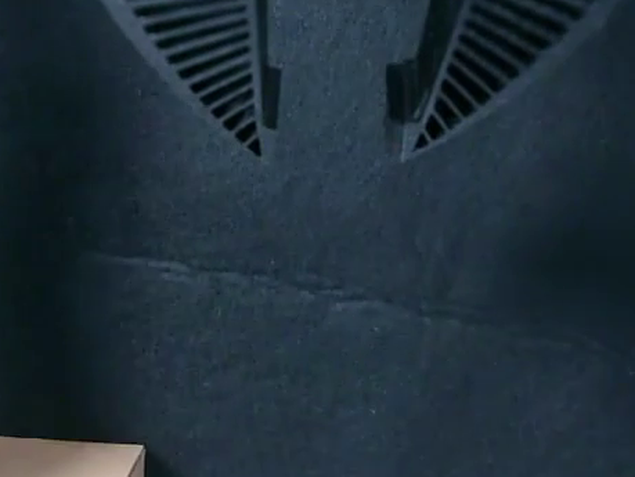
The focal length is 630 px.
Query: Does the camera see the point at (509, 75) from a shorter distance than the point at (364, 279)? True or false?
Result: True.
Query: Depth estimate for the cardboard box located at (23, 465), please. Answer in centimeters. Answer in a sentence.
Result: The z-distance from the camera to the cardboard box located at (23, 465) is 28.0cm.
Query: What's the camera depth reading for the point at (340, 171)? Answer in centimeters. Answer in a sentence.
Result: From where the picture was taken, the point at (340, 171) is about 26.7cm away.
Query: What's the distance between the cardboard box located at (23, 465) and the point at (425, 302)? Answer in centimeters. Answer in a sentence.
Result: The point at (425, 302) lies at a distance from the cardboard box located at (23, 465) of about 18.7cm.
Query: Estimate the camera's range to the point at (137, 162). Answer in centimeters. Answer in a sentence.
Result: In camera coordinates, the point at (137, 162) has a depth of 26.9cm.
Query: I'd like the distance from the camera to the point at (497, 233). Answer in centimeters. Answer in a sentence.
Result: The camera sees the point at (497, 233) at a depth of 27.0cm.
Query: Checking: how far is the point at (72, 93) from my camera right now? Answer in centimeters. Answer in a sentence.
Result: The distance between the lens and the point at (72, 93) is 26.4cm.
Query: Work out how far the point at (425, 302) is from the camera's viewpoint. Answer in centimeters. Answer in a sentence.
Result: The point at (425, 302) sits 27.9cm from the camera.
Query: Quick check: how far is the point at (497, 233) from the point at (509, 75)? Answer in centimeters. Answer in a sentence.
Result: As the crow flies, the point at (497, 233) to the point at (509, 75) is 17.8cm.
